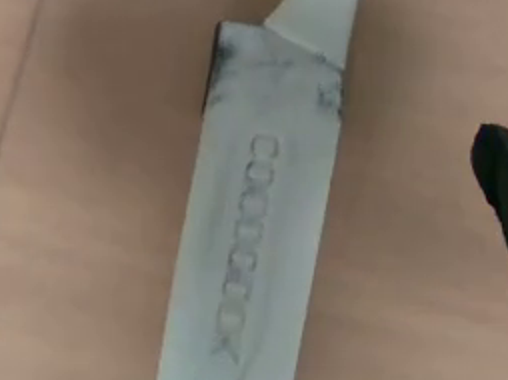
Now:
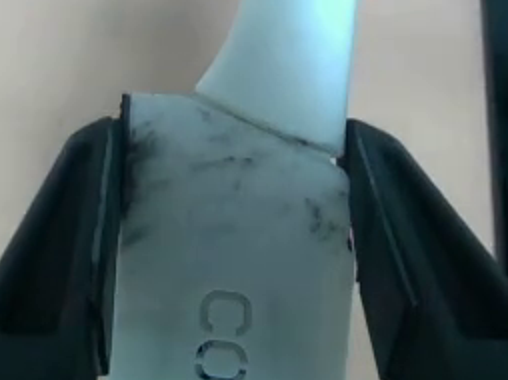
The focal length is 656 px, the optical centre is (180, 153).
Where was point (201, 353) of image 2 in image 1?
moved
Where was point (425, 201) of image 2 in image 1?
on the gripper
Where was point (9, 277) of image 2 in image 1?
on the gripper
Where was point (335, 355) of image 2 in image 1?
on the gripper
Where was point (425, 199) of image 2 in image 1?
on the gripper
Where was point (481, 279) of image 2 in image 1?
on the gripper
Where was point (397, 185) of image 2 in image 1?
on the gripper
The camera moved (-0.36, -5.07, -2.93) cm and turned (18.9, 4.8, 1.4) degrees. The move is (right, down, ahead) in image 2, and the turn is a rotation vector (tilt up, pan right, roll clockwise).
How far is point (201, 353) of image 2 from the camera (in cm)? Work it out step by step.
Same point in image 1: it moved, so can't triangulate
Estimated depth ≈ 11.1 cm
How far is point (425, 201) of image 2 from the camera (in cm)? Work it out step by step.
Same point in image 1: it moves with the camera, so can't triangulate
Estimated depth ≈ 10.0 cm
